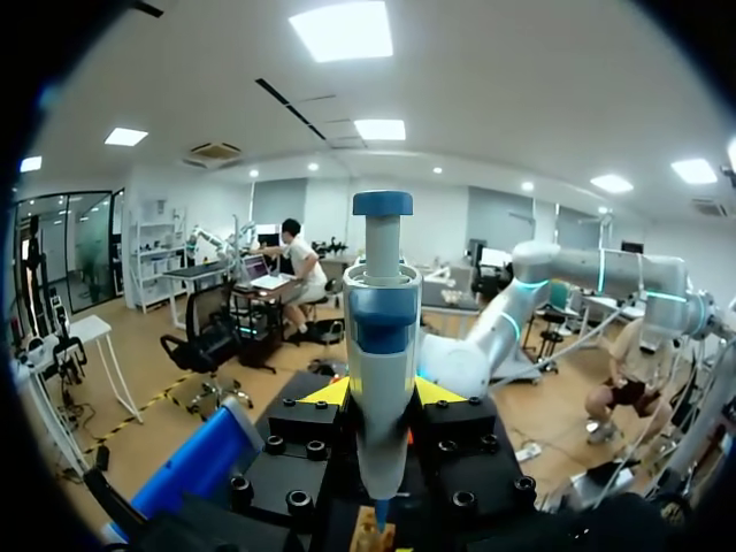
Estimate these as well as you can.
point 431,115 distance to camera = 217.5 centimetres
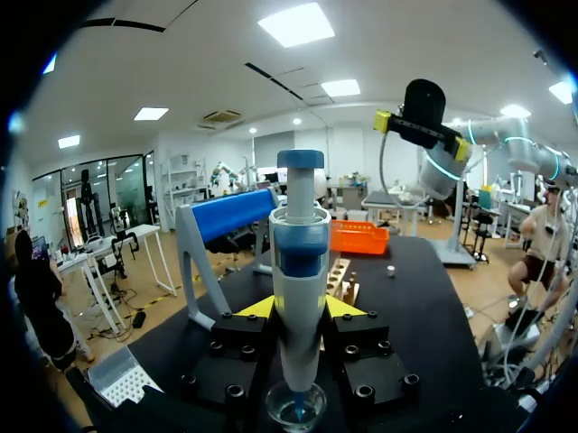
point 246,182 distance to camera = 313.7 centimetres
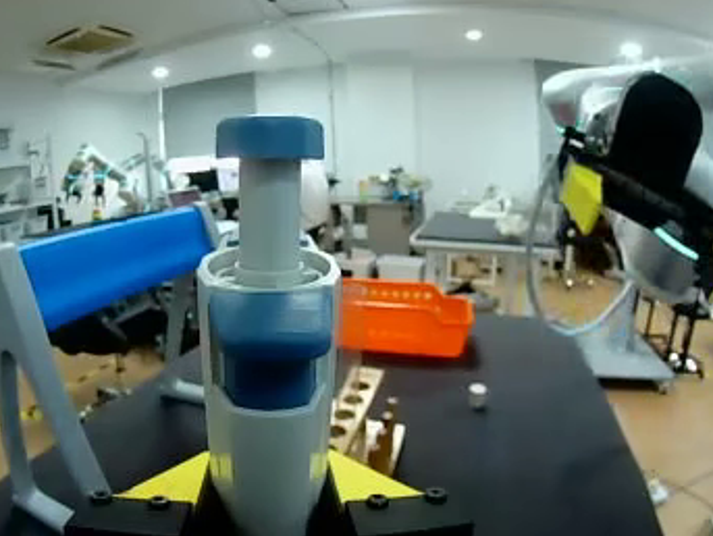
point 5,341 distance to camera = 24.1 centimetres
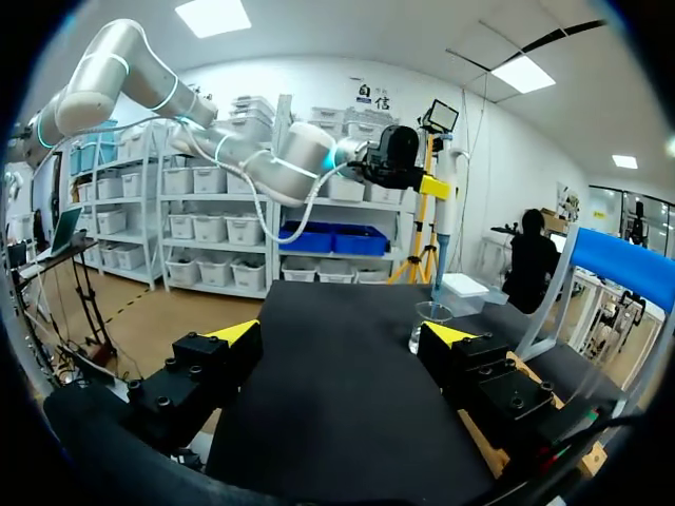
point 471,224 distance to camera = 241.6 centimetres
